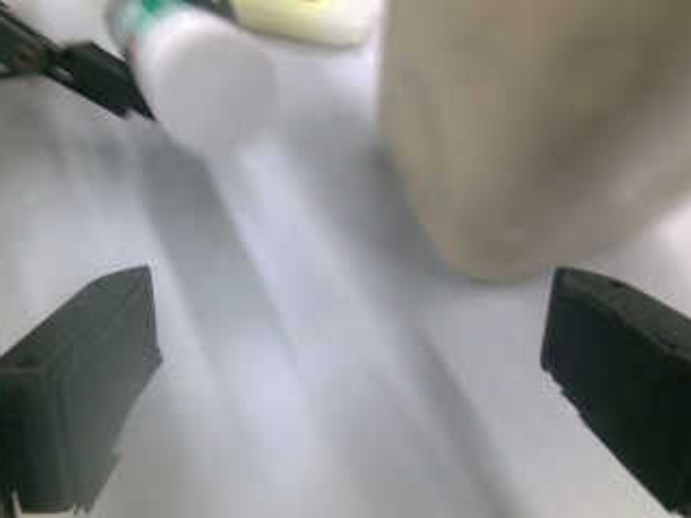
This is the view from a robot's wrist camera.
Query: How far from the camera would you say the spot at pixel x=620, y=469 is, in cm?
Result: 13.5 centimetres
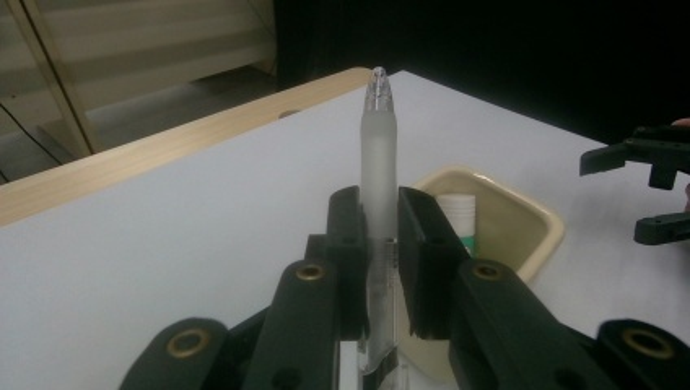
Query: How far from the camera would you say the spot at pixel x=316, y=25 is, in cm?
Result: 140.8 centimetres
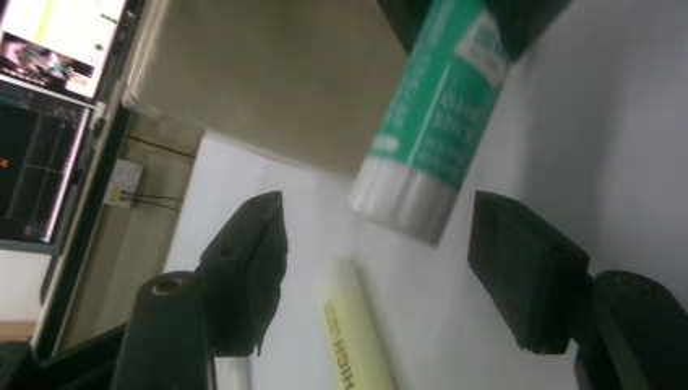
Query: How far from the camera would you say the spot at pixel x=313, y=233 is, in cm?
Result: 21.1 centimetres
